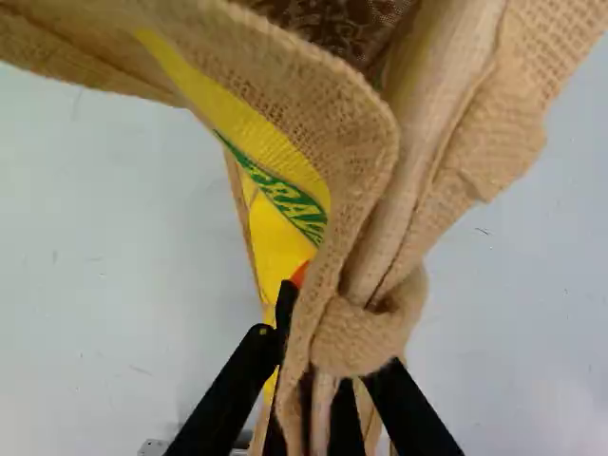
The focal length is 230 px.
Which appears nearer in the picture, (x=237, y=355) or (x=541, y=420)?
(x=237, y=355)

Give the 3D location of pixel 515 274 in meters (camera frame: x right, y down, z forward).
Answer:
(0.439, 0.078, 0.484)

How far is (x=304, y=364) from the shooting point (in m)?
0.106

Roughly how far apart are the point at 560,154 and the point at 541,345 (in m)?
0.431

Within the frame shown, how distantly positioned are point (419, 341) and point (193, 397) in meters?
0.531

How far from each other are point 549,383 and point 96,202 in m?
1.106

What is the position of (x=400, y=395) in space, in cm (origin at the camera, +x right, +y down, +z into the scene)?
(3.6, 6.5, 9.4)

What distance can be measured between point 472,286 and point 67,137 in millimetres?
868

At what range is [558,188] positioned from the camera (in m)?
0.453

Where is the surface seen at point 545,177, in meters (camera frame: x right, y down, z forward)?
(0.473, -0.124, 0.449)

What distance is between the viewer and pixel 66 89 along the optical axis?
39.8 centimetres

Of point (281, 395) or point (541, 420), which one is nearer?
point (281, 395)

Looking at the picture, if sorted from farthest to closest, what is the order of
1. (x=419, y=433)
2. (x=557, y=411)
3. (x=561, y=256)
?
(x=557, y=411) > (x=561, y=256) > (x=419, y=433)

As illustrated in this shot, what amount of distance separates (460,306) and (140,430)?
804 mm

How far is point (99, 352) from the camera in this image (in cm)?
49.3

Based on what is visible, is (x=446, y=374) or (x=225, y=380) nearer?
(x=225, y=380)

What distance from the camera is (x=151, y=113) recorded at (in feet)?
1.350

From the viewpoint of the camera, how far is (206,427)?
0.083 meters

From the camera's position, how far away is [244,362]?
0.354ft

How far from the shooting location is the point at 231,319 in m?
0.485

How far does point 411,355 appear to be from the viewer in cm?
51.1

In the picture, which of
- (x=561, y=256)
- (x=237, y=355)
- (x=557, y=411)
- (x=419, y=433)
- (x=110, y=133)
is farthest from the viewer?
(x=557, y=411)

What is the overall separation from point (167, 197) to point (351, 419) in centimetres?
48.5
